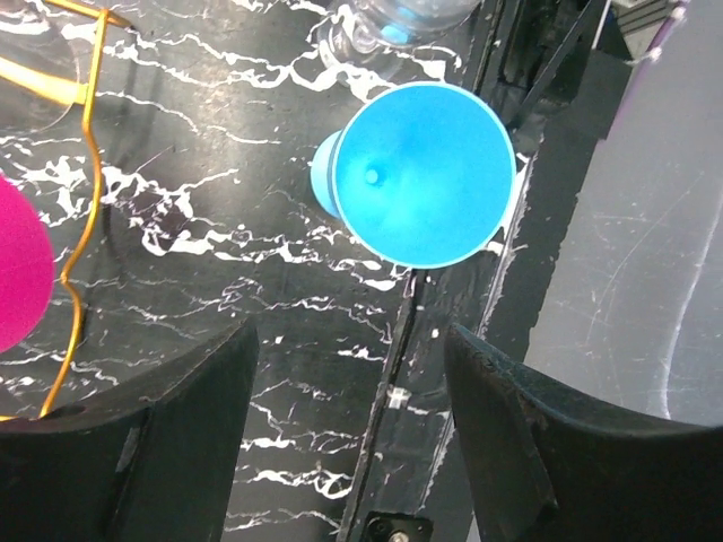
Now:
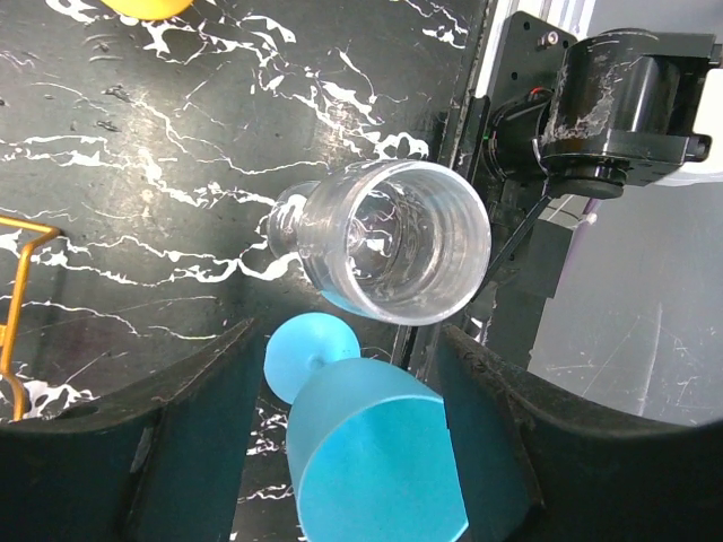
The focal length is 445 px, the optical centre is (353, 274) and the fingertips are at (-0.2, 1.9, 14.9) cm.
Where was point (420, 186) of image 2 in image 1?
out of view
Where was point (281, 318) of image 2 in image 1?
[328, 131]
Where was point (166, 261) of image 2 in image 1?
[224, 63]
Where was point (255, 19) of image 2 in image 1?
out of view
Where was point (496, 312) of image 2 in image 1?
[543, 147]
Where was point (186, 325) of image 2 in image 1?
[241, 128]
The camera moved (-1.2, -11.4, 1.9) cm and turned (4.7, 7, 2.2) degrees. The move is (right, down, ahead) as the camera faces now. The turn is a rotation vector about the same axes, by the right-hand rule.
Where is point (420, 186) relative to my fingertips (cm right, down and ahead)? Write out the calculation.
In image 1: out of view, so can't triangulate
Depth by eye ≈ 17.9 cm
Right of the camera = (x - centre x) · depth / focal length = (420 - 353) · 17.9 / 445 = 2.7 cm
Down from the camera = (y - centre y) · depth / focal length = (186 - 274) · 17.9 / 445 = -3.5 cm
From the fingertips = (right, down, depth) - fingertips = (2.7, -3.5, 17.9) - (-0.2, 1.9, 14.9) = (2.9, -5.4, 3.0) cm
Between the fingers? no
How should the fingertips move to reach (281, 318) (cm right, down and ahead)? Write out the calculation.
In image 1: (328, 131)
Lens distortion: small
With the camera's turn undone = (328, 131) rotated by (-4.7, -7, -2.2) degrees = (269, 171)
Parallax in y = 171 - 318 = -147 px
Pixels from centre = 171 - 274 = -103 px
Depth = (focal length · move down - pixels from centre · move ahead) / parallax = (445 · (-11.4) - (-103) · 1.9) / (-147) = (-5073 - (-195.7)) / (-147) = -4877.3 / (-147) = 33.2 cm
Right of the camera = (x - centre x) · depth / focal length = (281 - 353) · 33.2 / 445 = -5.4 cm
Down from the camera = (y - centre y) · depth / focal length = (318 - 274) · 33.2 / 445 = 3.3 cm
From the fingertips = (right, down, depth) - fingertips = (-5.4, 3.3, 33.2) - (-0.2, 1.9, 14.9) = (-5.2, 1.4, 18.3) cm
Between the fingers? no
